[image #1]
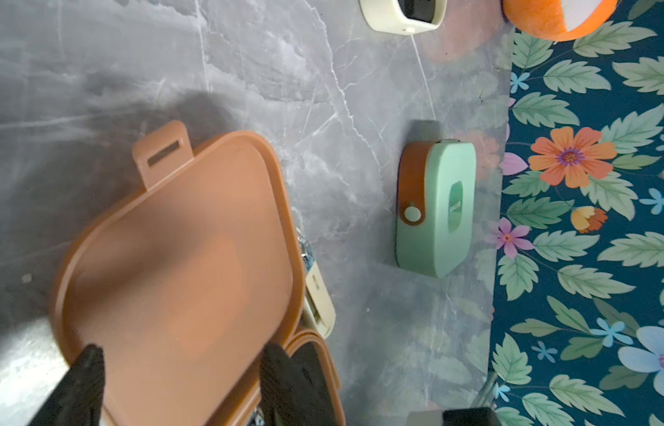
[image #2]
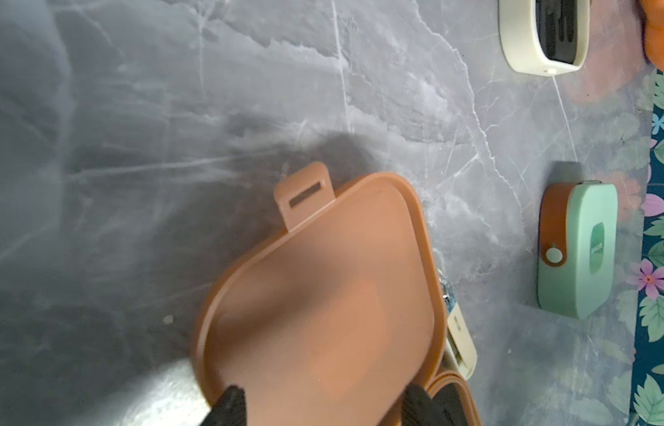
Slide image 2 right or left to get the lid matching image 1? left
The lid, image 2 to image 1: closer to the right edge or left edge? left edge
